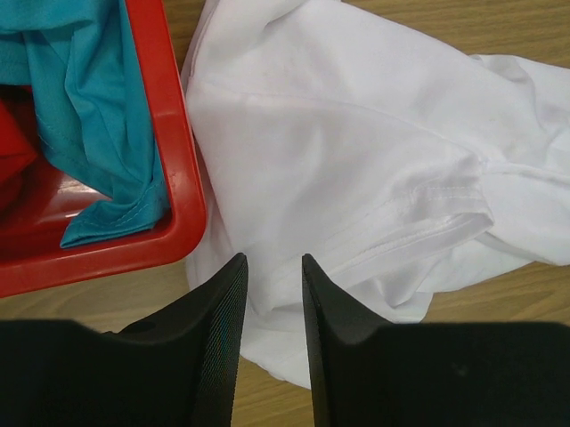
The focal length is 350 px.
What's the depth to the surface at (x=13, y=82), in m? 0.158
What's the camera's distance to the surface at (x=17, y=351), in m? 0.032
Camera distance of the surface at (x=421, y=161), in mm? 201
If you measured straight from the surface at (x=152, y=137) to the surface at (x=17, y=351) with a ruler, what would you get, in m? 0.147
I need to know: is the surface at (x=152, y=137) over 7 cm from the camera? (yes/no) Yes
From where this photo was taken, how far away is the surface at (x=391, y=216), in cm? 19.9
